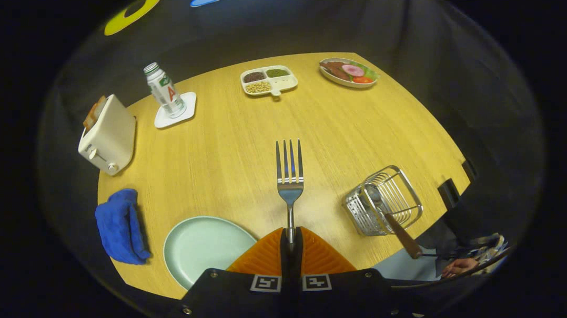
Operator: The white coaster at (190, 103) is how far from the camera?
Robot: 40.9 cm
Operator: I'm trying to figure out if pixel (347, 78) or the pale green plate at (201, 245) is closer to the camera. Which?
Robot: the pale green plate at (201, 245)
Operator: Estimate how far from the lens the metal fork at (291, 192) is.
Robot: 14.8 cm
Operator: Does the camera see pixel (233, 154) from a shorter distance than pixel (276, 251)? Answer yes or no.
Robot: no
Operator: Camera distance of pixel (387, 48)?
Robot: 57.5 cm
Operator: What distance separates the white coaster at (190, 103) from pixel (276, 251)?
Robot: 48.0 cm
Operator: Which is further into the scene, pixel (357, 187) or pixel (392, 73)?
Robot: pixel (392, 73)
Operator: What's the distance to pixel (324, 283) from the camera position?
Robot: 5.6 cm
